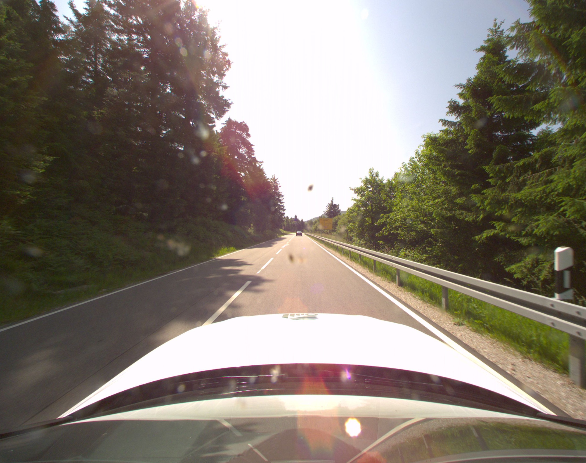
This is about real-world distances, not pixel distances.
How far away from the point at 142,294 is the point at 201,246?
39.8ft

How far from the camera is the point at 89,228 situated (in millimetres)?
10568

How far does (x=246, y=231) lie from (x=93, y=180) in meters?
24.4

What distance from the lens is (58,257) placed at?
25.0 ft

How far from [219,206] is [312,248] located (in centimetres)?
1644

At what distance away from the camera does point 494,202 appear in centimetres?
720

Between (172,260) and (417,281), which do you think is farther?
(172,260)

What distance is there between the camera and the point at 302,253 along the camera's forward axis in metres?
14.9

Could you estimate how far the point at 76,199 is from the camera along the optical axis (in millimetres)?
12053

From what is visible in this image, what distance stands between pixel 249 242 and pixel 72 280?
24231 millimetres

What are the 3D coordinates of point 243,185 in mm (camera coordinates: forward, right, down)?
(40091, -9793, -8059)

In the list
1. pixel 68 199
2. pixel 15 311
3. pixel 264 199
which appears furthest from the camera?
pixel 264 199

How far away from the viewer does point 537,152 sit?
7597 mm

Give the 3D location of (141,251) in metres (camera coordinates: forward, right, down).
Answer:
(10.90, -7.72, 1.06)

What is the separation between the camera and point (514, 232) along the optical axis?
260 inches

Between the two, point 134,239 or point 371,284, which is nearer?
point 371,284

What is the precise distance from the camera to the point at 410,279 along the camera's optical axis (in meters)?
5.97

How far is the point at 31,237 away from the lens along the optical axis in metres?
7.60

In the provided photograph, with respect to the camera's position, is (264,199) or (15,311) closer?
(15,311)

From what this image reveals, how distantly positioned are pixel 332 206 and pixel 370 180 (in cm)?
4617

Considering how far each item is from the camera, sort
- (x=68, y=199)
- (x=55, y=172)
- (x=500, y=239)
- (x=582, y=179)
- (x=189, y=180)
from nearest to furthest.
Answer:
(x=582, y=179), (x=68, y=199), (x=500, y=239), (x=55, y=172), (x=189, y=180)

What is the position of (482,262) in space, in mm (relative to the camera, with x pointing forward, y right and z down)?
(10541, 8931, 1542)

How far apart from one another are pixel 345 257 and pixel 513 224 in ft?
23.1
